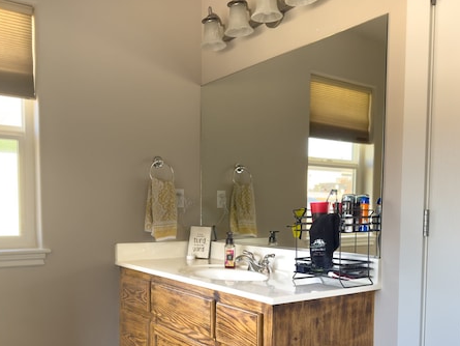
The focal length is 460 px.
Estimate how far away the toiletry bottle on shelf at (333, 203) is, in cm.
201.8
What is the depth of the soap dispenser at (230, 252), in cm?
240.4
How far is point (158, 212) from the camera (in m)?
2.643
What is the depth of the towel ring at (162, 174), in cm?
269.1
